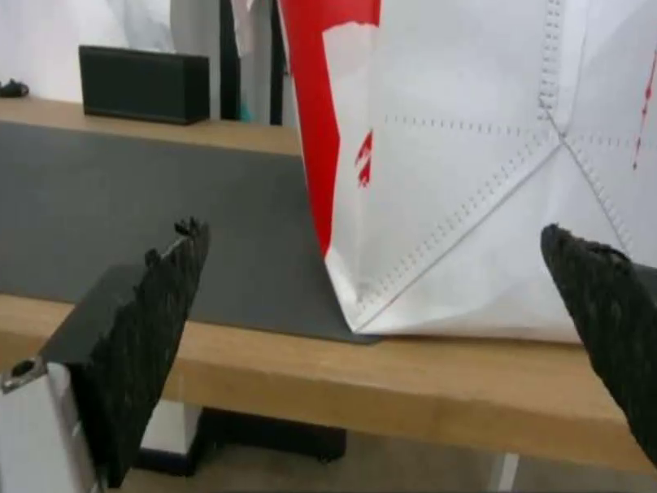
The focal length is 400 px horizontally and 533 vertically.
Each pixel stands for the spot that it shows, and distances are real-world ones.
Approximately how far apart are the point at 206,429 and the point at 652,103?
1.241m

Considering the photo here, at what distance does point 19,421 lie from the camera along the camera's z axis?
0.215 feet

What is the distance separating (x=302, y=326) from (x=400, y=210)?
75 millimetres

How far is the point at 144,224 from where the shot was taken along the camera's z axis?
354 millimetres

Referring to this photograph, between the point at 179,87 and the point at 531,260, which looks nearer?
the point at 531,260

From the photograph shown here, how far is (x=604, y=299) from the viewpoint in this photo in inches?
3.70

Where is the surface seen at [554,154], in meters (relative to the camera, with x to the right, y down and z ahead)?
(0.113, -0.034, 0.193)

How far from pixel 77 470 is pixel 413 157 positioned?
17.0 centimetres

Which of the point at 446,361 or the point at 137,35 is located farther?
the point at 137,35

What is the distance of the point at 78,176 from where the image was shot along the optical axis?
452 millimetres

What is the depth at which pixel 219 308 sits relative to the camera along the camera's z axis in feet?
0.793

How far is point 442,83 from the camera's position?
191 mm

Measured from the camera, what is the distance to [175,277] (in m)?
0.106

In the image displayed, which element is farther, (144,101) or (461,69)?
(144,101)

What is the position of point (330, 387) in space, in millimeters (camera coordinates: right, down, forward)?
(1, 52, 197)

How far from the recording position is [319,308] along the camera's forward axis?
9.68 inches

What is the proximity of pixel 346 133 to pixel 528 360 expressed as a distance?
0.448 feet

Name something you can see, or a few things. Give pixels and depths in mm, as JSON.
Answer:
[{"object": "bag", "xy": [478, 146], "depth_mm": 194}]
